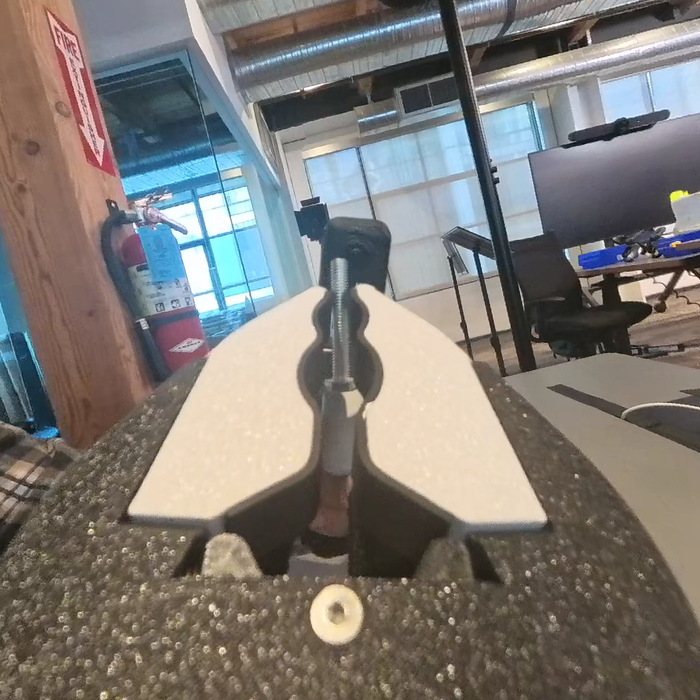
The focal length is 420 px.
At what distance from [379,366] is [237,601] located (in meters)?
0.054

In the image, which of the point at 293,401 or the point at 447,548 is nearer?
the point at 447,548

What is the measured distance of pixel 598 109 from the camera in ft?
15.294

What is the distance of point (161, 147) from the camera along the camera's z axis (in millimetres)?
3889

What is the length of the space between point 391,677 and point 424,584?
10mm

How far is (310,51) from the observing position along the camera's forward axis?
297.5 centimetres

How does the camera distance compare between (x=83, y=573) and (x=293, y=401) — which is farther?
(x=293, y=401)

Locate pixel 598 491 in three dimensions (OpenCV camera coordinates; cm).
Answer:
(4.0, 2.2, 7.1)

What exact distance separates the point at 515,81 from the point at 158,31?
3700mm

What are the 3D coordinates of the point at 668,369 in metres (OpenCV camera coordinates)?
(0.463, 0.025, 0.631)

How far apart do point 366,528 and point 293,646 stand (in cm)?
3.3

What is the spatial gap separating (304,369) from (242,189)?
5.063 metres

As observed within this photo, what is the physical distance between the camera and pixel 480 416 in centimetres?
8.3

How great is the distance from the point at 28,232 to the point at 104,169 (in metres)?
0.197

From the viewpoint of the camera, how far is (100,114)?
2.819ft

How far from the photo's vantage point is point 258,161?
3.811 metres

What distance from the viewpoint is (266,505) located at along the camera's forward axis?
6.8 centimetres

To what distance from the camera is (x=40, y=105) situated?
719 mm

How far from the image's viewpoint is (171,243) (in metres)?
0.803

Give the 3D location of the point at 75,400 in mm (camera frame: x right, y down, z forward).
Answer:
(-518, 93, 791)
